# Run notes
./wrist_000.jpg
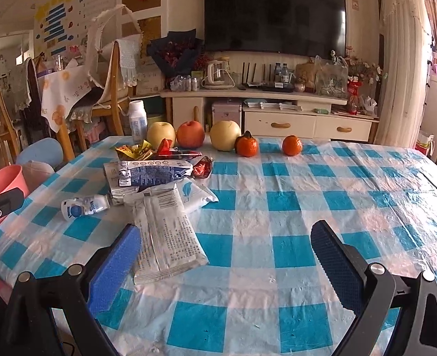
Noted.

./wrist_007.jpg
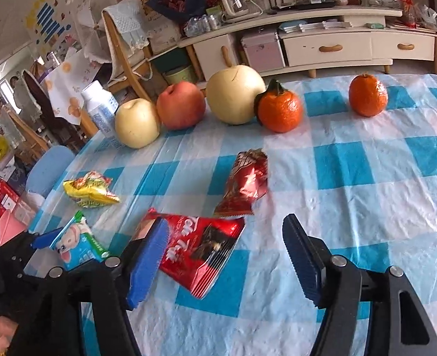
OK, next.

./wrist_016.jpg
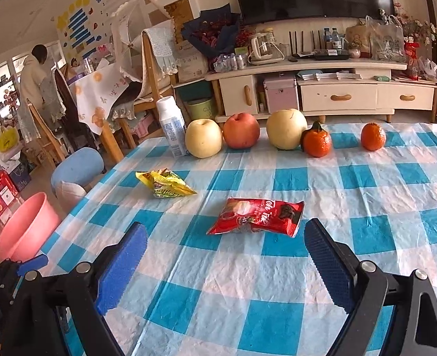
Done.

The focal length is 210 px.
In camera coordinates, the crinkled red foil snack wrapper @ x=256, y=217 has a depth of 0.25 meters.
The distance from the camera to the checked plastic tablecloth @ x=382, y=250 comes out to 0.18 meters.
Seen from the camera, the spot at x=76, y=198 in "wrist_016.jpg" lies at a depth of 0.46 meters.
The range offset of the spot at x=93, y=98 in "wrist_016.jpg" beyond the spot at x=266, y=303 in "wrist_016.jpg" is 1.01 meters.
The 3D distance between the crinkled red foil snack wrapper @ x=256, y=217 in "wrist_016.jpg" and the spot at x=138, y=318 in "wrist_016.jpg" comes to 0.19 meters.
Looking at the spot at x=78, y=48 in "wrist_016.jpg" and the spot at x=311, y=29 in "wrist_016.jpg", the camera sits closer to the spot at x=311, y=29 in "wrist_016.jpg".
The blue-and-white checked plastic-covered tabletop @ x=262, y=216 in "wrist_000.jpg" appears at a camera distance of 0.33 meters.
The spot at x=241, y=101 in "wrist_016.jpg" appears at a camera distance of 1.40 meters.
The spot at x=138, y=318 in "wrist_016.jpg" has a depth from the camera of 0.19 meters.
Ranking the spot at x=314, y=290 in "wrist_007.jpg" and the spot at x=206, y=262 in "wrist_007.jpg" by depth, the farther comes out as the spot at x=206, y=262 in "wrist_007.jpg".
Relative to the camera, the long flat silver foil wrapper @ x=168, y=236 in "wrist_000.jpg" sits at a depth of 0.26 meters.
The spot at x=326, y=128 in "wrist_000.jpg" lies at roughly 1.45 meters from the camera.
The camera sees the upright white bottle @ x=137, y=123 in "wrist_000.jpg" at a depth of 0.52 meters.
